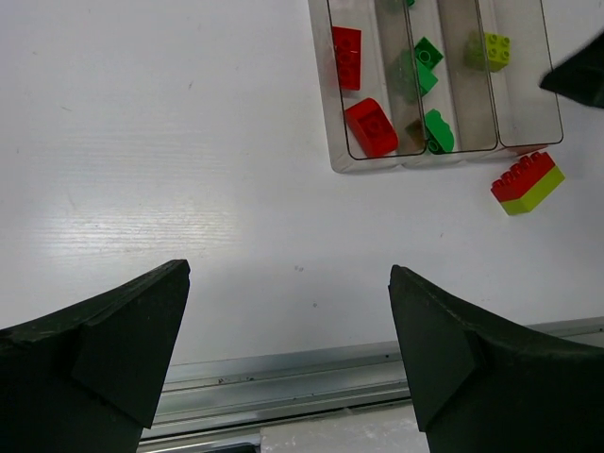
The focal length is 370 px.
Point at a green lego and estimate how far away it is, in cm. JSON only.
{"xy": [427, 54], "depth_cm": 39.6}
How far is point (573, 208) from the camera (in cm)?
44.8
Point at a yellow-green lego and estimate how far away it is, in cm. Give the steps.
Location: (550, 181)
Edge pixels: (507, 213), (562, 175)
Span in pixels = sqrt((562 - 507)**2 + (213 - 175)**2) = 67 px
True span ~ 7.1 cm
Depth = focal length * true span / span in pixels = 370 * 7.1 / 67 = 39.2 cm
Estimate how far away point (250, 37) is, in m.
0.381
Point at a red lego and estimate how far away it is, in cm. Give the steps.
Location: (368, 122)
Edge pixels: (356, 138), (387, 119)
Span in pixels = sqrt((387 - 356)**2 + (138 - 119)**2) = 36 px
True span ~ 3.7 cm
Depth = focal length * true span / span in pixels = 370 * 3.7 / 36 = 38.0 cm
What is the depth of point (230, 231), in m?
0.364
